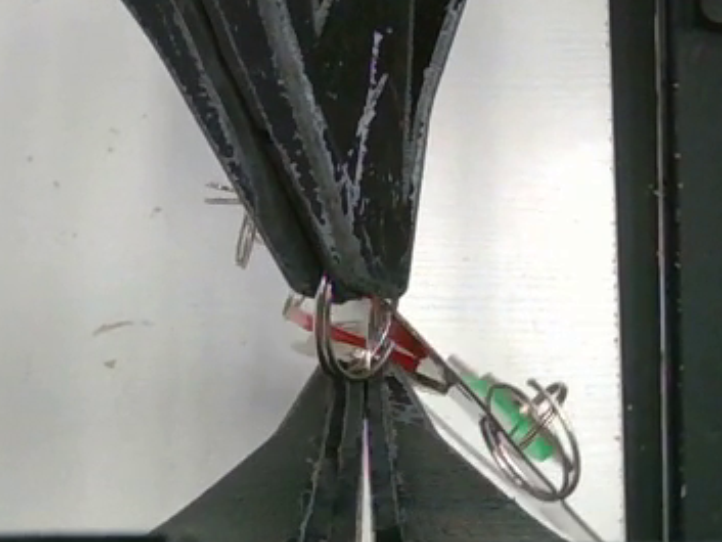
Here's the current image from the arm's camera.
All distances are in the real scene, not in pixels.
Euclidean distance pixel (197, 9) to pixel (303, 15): 1.3 centimetres
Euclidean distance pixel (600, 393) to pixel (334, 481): 33.6 centimetres
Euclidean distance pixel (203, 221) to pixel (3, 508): 15.3 centimetres
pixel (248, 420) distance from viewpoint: 40.0 centimetres
